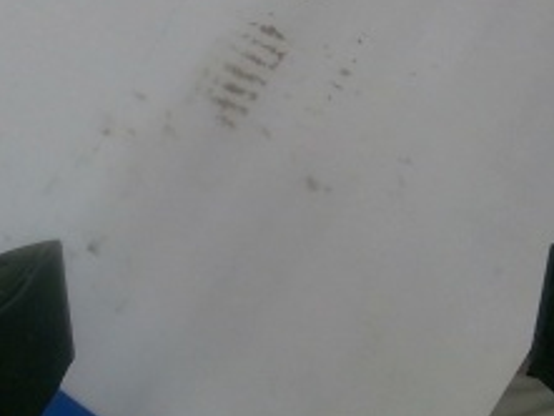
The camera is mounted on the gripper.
Q1. please estimate depth for the spot at pixel [114, 276]
I need it in mm.
A1. Approx. 339mm

Q2. how far away is the spot at pixel [186, 394] from the camera in this shot
I need it in mm.
A2. Approx. 329mm

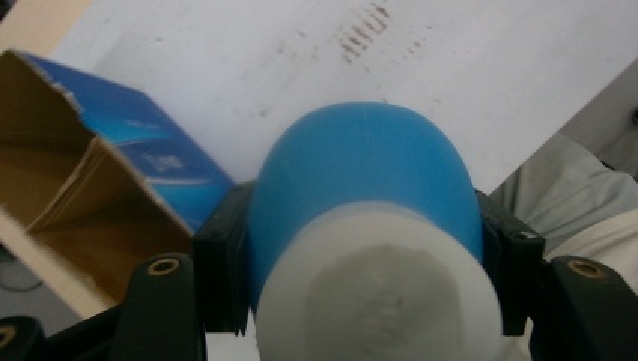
Q3. please estimate depth for the spot at pixel [56, 288]
I need it in mm.
A3. Approx. 459mm

Q4. how far away is the spot at pixel [548, 169] from the camera in this shot
I need it in mm.
A4. Approx. 493mm

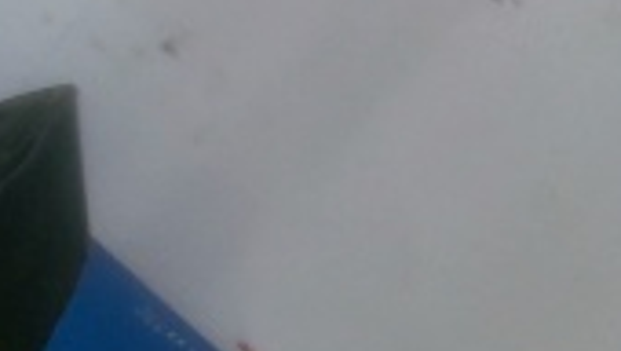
Q5. please estimate depth for the spot at pixel [206, 96]
I need it in mm.
A5. Approx. 347mm

Q6. how far away is the spot at pixel [381, 111] from the camera in this shot
I need it in mm.
A6. Approx. 344mm

